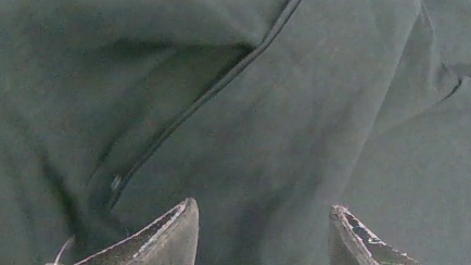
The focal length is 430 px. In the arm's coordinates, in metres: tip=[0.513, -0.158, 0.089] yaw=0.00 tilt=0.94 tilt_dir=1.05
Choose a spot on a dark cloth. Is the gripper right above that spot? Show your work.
Dark cloth: pixel (103, 96)
Going straight down, the gripper lands at: (195, 189)
Offset right in the image ≈ -0.040 m
Offset up in the image ≈ 0.041 m
Image right, in the arm's axes = (cos(yaw), sin(yaw)) = (cos(0.00), sin(0.00)) = (1.000, 0.000)
Image up, in the arm's axes = (-sin(yaw), cos(yaw)) = (0.000, 1.000)
Move = offset right × image right + offset up × image up = -0.040 × (1.000, 0.000) + 0.041 × (0.000, 1.000) = (-0.040, 0.041) m
New position = tip + move = (0.513, -0.158) + (-0.040, 0.041) = (0.473, -0.117) m
Length of the move = √((-0.040)² + 0.041²) = 0.057 m
Lined up (within 0.02 m)? 0.057 ≥ 0.02, so no
